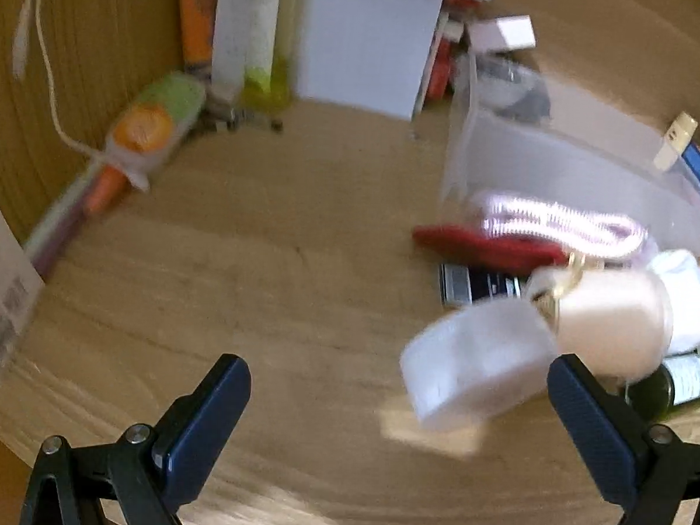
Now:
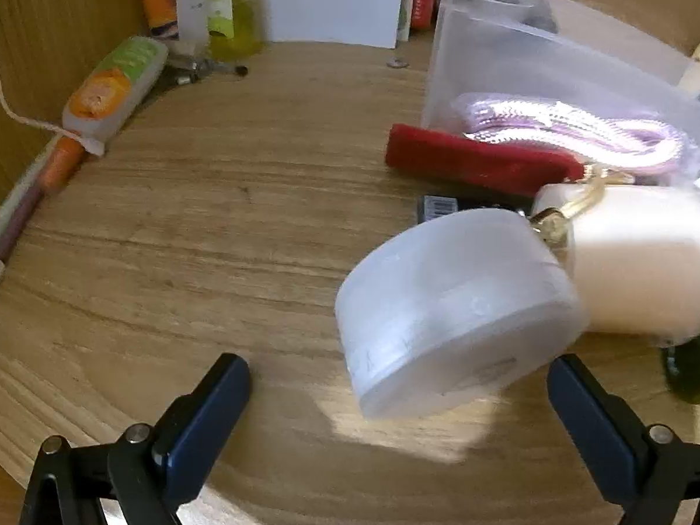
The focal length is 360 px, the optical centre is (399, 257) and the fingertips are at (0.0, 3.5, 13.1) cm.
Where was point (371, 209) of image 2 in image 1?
[401, 273]
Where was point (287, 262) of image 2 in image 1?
[339, 315]
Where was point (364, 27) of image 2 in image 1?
[384, 94]
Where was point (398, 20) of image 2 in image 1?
[417, 94]
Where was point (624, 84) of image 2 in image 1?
[605, 178]
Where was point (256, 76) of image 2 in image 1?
[289, 133]
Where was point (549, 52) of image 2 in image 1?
[548, 152]
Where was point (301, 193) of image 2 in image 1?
[343, 255]
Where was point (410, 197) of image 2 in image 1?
[433, 264]
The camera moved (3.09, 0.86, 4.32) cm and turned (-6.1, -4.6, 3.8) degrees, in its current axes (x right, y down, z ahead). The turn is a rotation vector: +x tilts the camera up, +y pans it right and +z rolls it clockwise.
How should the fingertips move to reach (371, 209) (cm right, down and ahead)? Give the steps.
In image 1: (401, 273)
Lens distortion: small
Without the rotation = (401, 273) rotated by (6.1, 4.6, -3.8) degrees = (430, 233)
Shift in x = 430 - 371 = 59 px
Pixels from centre = 430 - 399 = 31 px
Depth = (focal length * move right - pixels from centre * move ahead) / shift = (360 * 3.09 - 31 * 4.32) / 59 = (1112.4 - 133.92) / 59 = 978.48 / 59 = 16.6 cm
Right of the camera = (x - centre x) * depth / focal length = (371 - 399) * 16.6 / 360 = -1.3 cm
Down from the camera = (y - centre y) * depth / focal length = (209 - 257) * 16.6 / 360 = -2.2 cm
From the fingertips = (right, down, depth) - fingertips = (-1.3, -2.2, 16.6) - (0.0, 3.5, 13.1) = (-1.3, -5.7, 3.5) cm
If I closed now, would that point be between the fingertips? no
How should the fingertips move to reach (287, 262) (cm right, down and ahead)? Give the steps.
In image 1: (339, 315)
Lens distortion: small
Without the rotation = (339, 315) rotated by (6.1, 4.6, -3.8) degrees = (372, 279)
Shift in x = 372 - 287 = 85 px
Pixels from centre = 372 - 399 = -27 px
Depth = (focal length * move right - pixels from centre * move ahead) / shift = (360 * 3.09 - (-27) * 4.32) / 85 = (1112.4 - (-116.64)) / 85 = 1229.04 / 85 = 14.5 cm
Right of the camera ≈ -4.7 cm
Down from the camera ≈ 0.2 cm
From the fingertips = (right, down, depth) - fingertips = (-4.7, 0.2, 14.5) - (0.0, 3.5, 13.1) = (-4.7, -3.3, 1.4) cm
If I closed now, would that point be between the fingertips? no
